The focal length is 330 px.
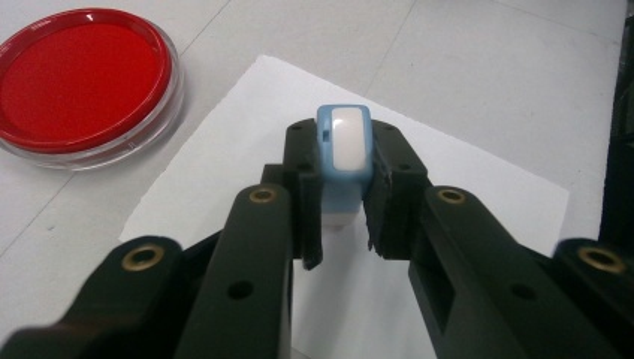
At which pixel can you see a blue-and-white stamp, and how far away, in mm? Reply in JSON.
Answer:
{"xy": [344, 150], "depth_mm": 88}

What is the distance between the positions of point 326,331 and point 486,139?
10.6cm

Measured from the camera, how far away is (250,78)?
0.506 feet

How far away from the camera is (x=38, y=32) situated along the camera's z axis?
0.472 feet

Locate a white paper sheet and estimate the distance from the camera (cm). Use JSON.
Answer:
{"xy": [464, 180], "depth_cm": 13.5}

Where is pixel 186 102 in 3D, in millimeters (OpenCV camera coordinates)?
(-60, -36, 149)

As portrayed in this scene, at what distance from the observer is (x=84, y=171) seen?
0.437 feet

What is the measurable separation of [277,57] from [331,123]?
3.40 inches

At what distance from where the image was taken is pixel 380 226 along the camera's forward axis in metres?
0.083

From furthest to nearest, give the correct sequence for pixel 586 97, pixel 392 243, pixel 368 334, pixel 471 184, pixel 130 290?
1. pixel 586 97
2. pixel 471 184
3. pixel 368 334
4. pixel 392 243
5. pixel 130 290

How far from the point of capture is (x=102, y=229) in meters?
0.123

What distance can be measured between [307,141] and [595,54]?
17.4 centimetres

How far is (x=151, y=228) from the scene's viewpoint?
0.124 meters

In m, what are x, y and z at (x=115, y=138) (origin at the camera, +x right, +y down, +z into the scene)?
(-0.079, -0.016, 0.127)

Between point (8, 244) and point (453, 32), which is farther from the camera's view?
point (453, 32)

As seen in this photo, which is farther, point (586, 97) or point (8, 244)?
point (586, 97)

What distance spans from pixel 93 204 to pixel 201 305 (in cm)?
11.0

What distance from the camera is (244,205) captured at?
0.070 metres

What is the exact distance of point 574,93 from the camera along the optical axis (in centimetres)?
15.6
